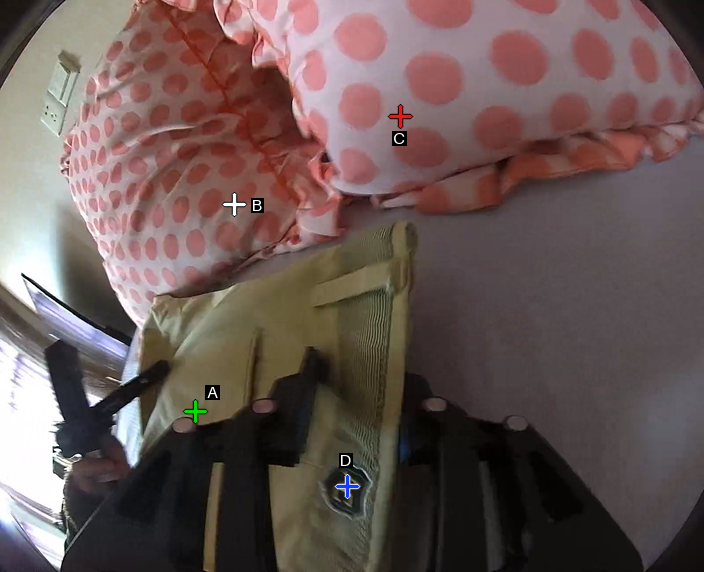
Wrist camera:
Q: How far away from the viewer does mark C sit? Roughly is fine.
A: Around 117 mm
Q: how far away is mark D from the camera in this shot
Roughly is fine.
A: Around 90 mm
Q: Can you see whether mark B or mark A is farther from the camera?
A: Mark B
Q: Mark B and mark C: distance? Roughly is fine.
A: Around 173 mm
